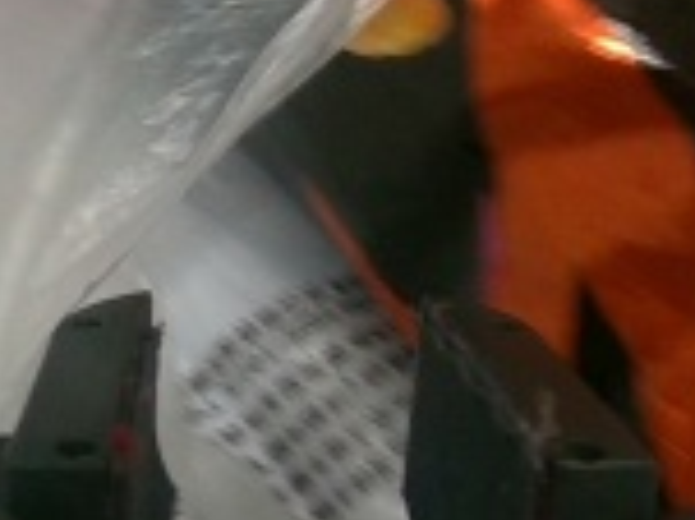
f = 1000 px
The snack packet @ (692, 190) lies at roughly 10.5 cm from the camera.
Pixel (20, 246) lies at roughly 14.9 cm from the camera.
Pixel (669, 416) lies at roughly 10.3 cm from the camera.
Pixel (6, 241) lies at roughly 15.0 cm from the camera.
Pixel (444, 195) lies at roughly 12.0 cm from the camera.
